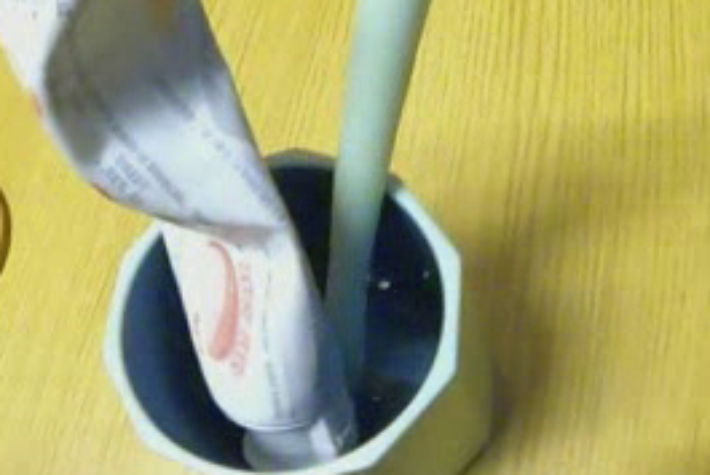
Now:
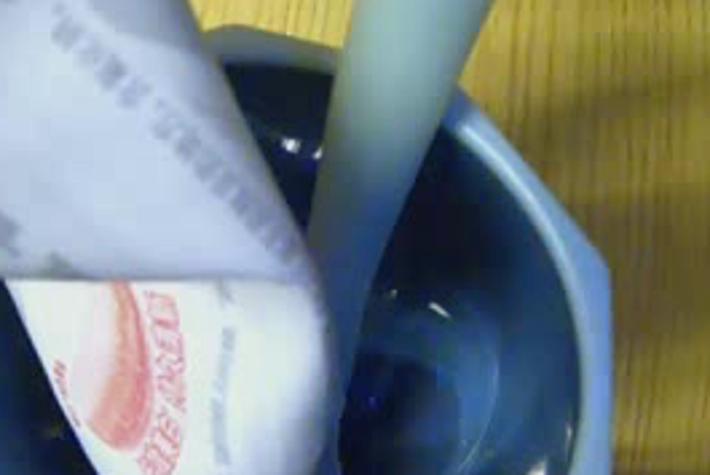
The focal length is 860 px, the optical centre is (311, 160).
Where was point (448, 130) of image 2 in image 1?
[390, 206]
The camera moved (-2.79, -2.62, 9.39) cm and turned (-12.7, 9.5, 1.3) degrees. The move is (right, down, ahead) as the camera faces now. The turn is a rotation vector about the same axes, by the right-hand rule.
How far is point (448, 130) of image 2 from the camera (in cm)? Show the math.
Match in image 1: (390, 206)
Lens distortion: small
Corrected for the turn = (390, 206) rotated by (12.7, -9.5, -1.3) degrees = (245, 13)
Disparity in x = 245 − 448 = -203 px
Pixels from centre = 245 − 311 = -66 px
Depth = (focal length × move right − pixels from centre × move ahead) ÷ disparity = (860 × (-2.79) − (-66) × 9.39) ÷ (-203) = (-2399.4 − (-619.74)) ÷ (-203) = -1779.66 ÷ (-203) = 8.8 cm
